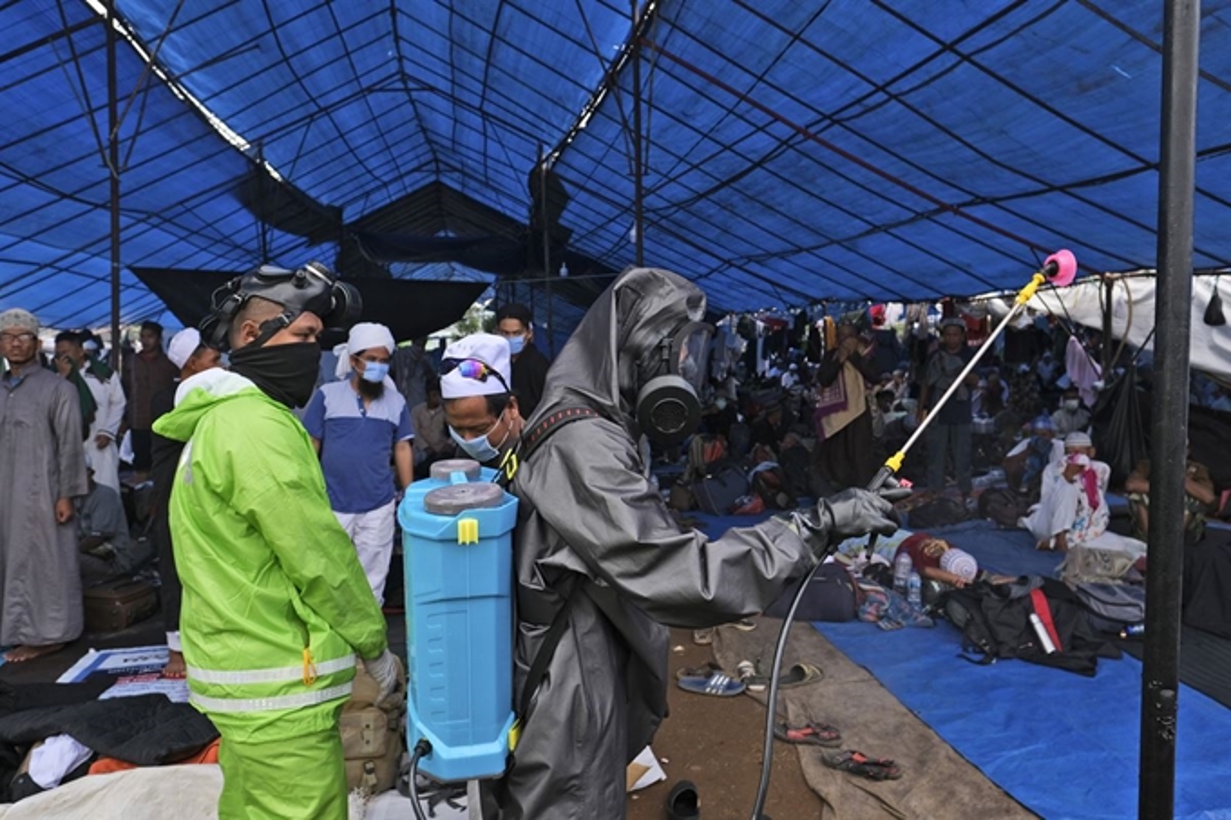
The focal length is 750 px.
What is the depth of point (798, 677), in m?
4.25
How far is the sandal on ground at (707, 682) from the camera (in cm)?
415.6
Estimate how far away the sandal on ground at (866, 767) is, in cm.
329.5
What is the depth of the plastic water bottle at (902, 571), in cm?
559.8
